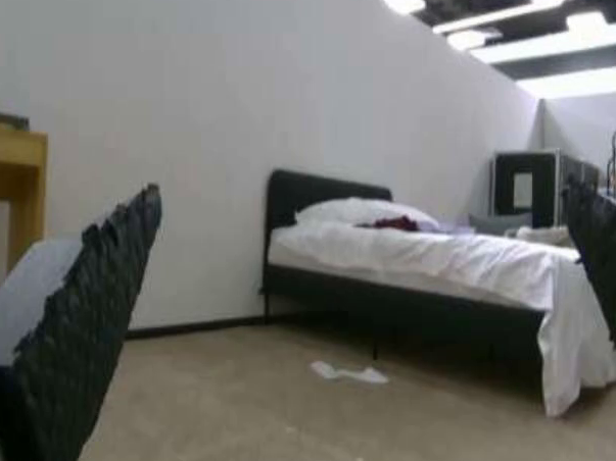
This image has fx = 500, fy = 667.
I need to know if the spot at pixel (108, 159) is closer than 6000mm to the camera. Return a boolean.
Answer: True
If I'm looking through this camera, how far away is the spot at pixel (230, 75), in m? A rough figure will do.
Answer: 3.24m or so.
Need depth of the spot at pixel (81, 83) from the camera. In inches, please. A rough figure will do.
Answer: Approximately 103in.
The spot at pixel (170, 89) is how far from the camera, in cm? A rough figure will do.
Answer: About 295cm.
